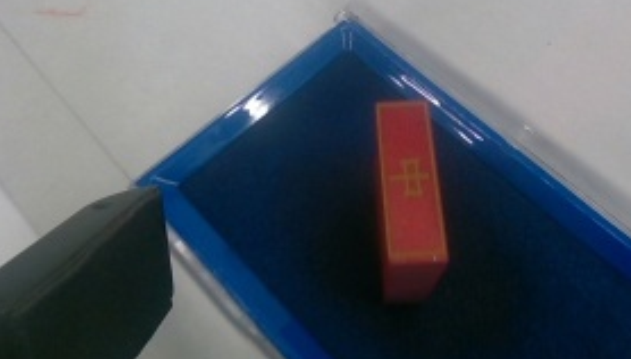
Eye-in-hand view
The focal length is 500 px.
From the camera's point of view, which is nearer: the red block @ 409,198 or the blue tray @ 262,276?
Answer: The red block.
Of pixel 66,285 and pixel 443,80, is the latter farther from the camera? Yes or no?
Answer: Yes.
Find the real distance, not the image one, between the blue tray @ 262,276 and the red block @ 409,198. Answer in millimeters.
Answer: About 55 millimeters.
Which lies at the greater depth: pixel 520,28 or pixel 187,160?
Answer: Pixel 520,28.
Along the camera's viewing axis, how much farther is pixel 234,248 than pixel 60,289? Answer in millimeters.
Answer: About 66 millimeters.
